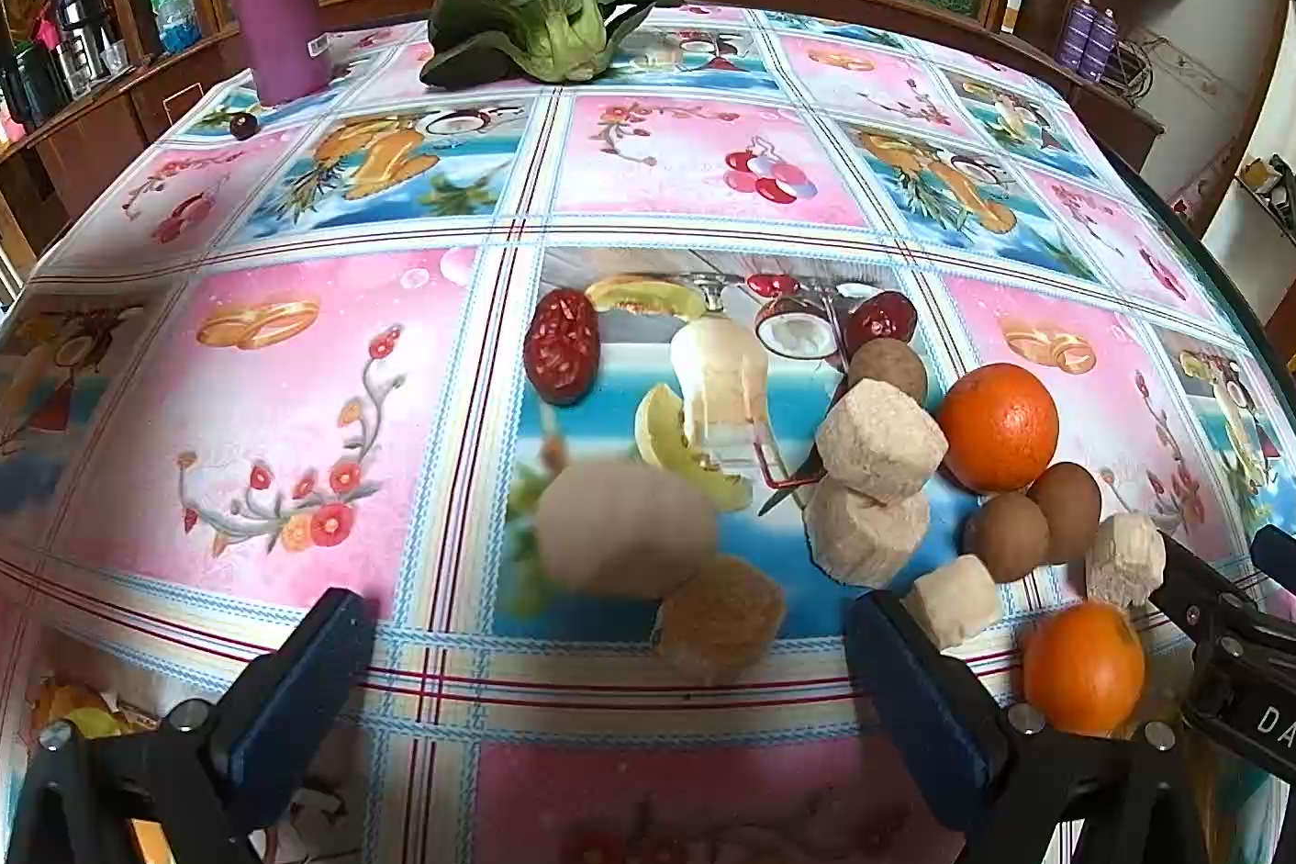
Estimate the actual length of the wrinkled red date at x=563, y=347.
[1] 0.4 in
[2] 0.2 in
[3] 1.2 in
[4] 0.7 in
[3]
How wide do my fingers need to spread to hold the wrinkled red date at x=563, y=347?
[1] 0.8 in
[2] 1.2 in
[1]
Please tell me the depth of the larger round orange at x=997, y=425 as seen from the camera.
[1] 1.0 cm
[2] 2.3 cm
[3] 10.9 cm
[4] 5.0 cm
[3]
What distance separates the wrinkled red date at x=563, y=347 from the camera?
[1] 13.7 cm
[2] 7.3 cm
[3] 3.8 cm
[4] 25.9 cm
[1]
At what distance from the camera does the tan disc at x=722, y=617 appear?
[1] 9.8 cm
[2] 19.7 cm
[1]
